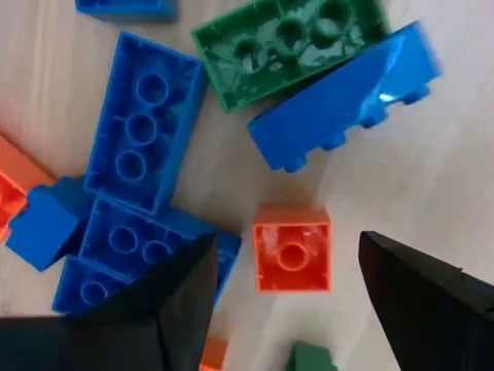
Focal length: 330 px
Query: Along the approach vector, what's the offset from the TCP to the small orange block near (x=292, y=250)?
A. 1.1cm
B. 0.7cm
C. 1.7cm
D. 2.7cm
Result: D. 2.7cm
